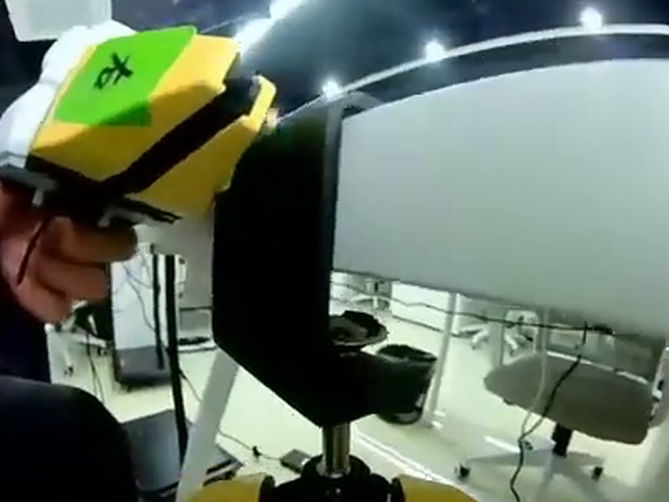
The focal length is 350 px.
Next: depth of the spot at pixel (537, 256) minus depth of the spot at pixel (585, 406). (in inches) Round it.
Around -22 inches, I think.

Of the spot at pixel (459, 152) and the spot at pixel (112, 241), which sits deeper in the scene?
The spot at pixel (112, 241) is further away.

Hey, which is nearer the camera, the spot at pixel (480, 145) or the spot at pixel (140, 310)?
The closer one is the spot at pixel (480, 145).

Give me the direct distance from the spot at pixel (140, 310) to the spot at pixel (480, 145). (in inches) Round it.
Best guess: 82 inches.

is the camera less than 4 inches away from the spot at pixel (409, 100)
Yes.

